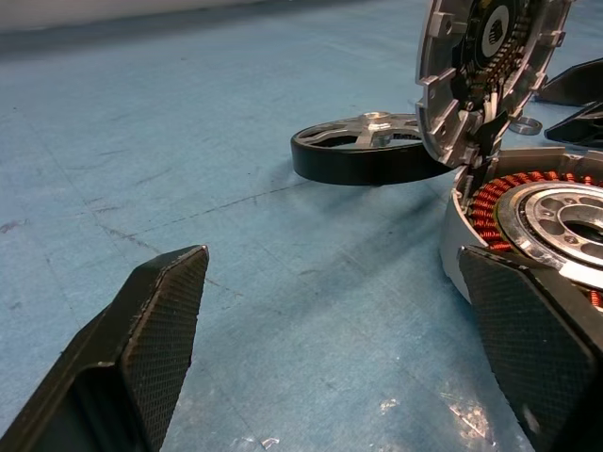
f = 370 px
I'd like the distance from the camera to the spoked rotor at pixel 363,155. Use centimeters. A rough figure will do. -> 15
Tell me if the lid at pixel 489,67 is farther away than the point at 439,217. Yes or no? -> No
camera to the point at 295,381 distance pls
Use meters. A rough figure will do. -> 0.11
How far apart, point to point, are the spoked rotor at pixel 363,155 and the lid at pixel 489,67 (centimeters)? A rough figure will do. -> 5
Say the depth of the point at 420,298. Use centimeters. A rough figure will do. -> 14
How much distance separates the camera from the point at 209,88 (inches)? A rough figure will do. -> 12
